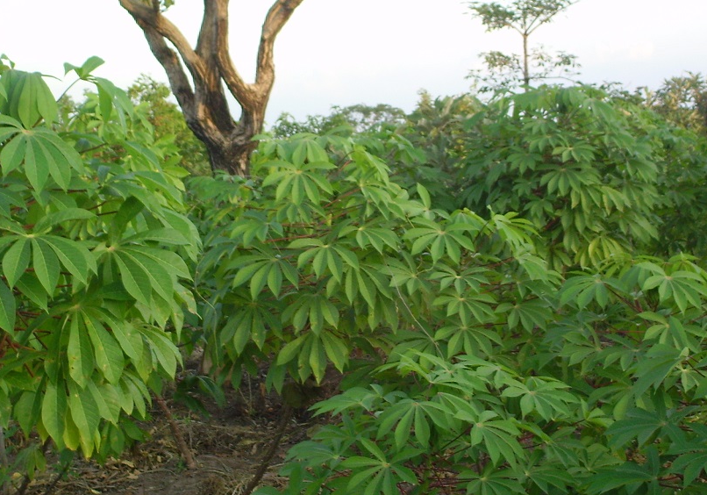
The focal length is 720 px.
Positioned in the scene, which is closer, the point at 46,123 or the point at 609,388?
the point at 46,123

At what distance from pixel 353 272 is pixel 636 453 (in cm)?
118

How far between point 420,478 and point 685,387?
2.59ft

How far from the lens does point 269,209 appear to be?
8.52ft

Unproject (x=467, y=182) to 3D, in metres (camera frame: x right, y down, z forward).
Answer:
(0.73, -0.42, 4.64)

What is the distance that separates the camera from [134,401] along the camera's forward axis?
2232 mm

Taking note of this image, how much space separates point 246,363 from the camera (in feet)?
9.01

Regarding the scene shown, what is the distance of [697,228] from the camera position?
5600 mm

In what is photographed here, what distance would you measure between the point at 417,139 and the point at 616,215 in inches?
56.8

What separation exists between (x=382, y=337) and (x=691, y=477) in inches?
51.7

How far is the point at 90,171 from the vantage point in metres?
1.99

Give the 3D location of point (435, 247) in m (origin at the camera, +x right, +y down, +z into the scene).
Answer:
(0.28, 0.00, 2.46)

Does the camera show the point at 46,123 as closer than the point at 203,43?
Yes

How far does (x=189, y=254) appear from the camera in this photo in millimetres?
2041

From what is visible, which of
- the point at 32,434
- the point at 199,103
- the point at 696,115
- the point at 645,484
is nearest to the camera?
the point at 645,484

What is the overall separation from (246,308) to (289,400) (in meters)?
0.51

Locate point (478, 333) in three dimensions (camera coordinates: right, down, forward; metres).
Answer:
(0.44, 0.30, 2.58)

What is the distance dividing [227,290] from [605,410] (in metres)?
1.35

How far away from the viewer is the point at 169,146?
320 centimetres

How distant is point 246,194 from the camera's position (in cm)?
286

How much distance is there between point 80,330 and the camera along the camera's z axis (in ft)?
5.81

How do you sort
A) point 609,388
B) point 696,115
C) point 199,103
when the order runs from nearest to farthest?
point 609,388 < point 199,103 < point 696,115
